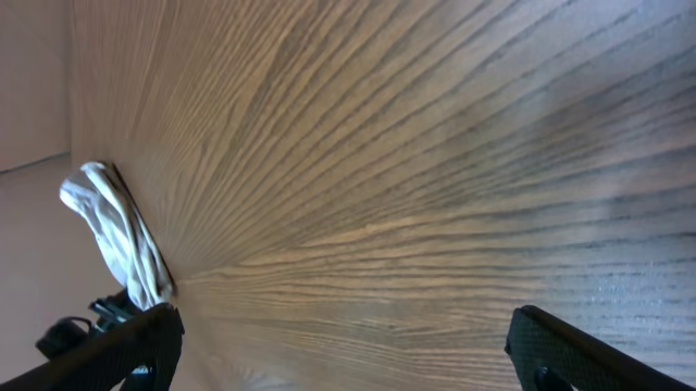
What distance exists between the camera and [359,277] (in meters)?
0.245

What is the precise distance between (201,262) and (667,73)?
49.0 centimetres

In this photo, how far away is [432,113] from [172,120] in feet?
0.966

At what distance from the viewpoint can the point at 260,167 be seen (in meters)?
0.276

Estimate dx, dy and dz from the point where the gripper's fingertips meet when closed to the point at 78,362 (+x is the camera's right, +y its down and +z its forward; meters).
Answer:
(-0.047, -0.005, -0.033)

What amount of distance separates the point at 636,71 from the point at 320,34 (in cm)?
13.5

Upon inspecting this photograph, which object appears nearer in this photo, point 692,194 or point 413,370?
point 692,194

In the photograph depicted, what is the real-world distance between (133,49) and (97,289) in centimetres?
87.1

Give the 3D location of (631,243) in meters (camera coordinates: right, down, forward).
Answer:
(0.102, 0.018, 0.124)

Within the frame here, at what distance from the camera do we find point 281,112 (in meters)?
0.231

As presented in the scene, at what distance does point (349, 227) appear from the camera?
0.755ft

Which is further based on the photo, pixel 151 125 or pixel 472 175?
pixel 151 125

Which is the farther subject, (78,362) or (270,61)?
(270,61)

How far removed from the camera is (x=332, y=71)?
0.187 meters

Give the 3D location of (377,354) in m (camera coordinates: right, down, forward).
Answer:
(0.025, 0.123, 0.268)

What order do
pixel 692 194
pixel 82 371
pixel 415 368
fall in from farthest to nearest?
pixel 415 368, pixel 692 194, pixel 82 371

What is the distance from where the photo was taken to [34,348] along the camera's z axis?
87.3 centimetres

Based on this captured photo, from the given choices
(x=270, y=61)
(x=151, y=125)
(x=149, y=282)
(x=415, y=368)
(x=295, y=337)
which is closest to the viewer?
(x=270, y=61)

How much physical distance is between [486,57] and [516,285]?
4.03 inches

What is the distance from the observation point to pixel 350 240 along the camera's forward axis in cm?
23.5

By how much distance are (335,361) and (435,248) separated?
19.3 centimetres

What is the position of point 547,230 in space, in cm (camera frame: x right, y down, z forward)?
(8.3, 1.5, 14.3)

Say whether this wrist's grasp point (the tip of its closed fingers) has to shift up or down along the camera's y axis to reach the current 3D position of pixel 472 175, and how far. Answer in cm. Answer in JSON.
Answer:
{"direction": "up", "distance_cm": 4.3}

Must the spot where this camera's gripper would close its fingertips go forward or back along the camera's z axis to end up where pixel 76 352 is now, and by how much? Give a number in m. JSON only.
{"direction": "back", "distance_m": 0.030}

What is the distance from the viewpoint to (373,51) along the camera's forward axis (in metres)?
0.165

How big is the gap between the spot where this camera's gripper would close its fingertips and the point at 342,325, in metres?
0.207

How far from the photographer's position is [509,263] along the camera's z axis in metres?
0.161
